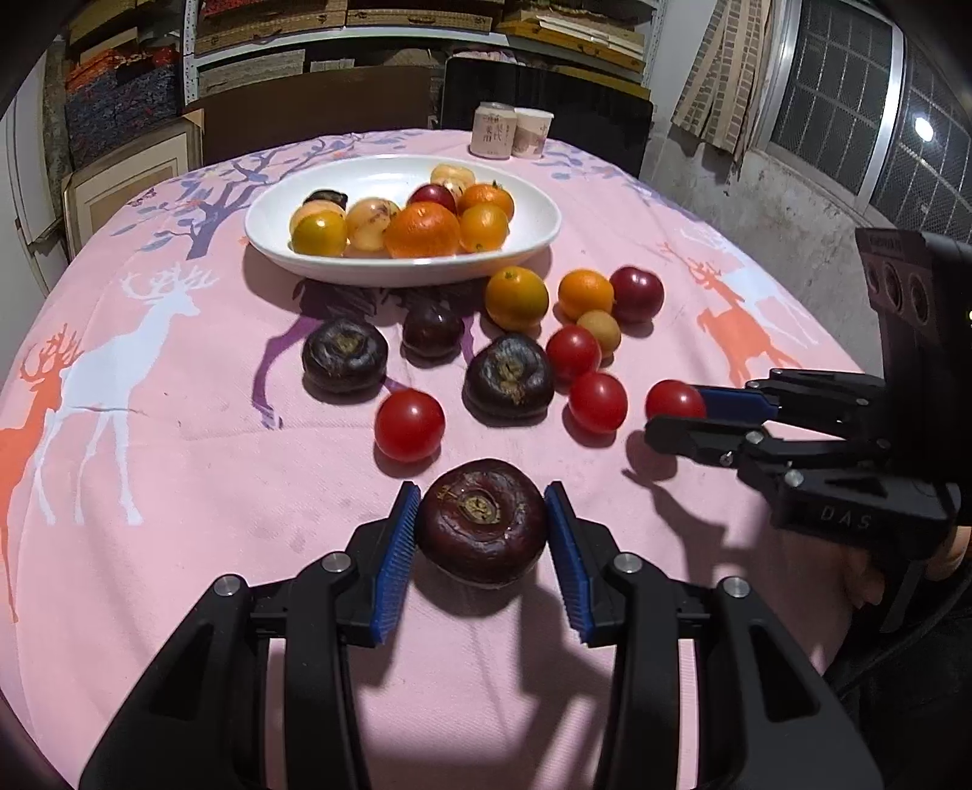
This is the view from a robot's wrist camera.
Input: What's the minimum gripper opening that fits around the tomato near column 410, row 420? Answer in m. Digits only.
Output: 0.028
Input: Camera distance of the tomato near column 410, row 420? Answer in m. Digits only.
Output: 0.143
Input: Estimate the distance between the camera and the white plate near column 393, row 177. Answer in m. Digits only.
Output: 0.342
